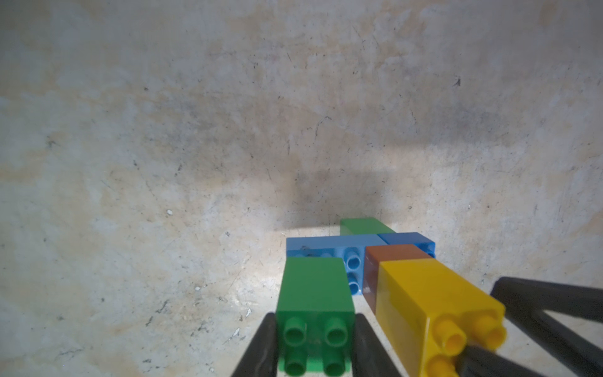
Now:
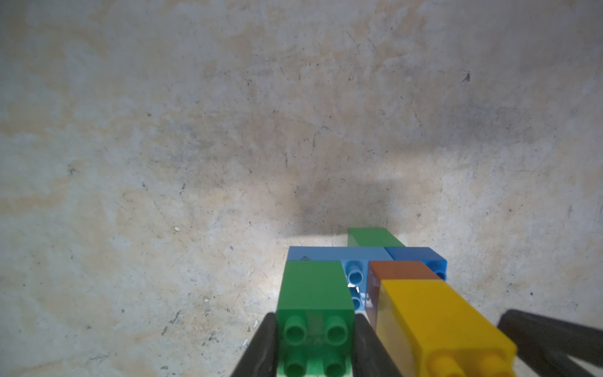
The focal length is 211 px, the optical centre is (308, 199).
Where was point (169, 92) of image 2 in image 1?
[170, 67]
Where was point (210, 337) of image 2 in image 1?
[200, 327]
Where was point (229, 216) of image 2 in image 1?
[226, 201]
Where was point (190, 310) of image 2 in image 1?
[179, 298]
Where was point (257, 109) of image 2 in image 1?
[261, 94]
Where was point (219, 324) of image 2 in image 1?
[210, 313]
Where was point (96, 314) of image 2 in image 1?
[70, 303]
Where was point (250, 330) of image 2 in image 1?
[242, 319]
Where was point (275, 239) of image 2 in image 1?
[273, 226]
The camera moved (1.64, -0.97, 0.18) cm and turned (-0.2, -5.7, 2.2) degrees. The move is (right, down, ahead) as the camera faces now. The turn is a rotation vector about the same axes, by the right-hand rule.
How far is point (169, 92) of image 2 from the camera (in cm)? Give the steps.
Match in image 1: (170, 67)
Lens distortion: small, but non-square pixels can throw off triangulation
Depth by eye ≈ 15.0 cm
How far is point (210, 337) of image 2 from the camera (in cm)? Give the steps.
Match in image 1: (200, 327)
Lens distortion: small, but non-square pixels can throw off triangulation
Depth by eye ≈ 19.0 cm
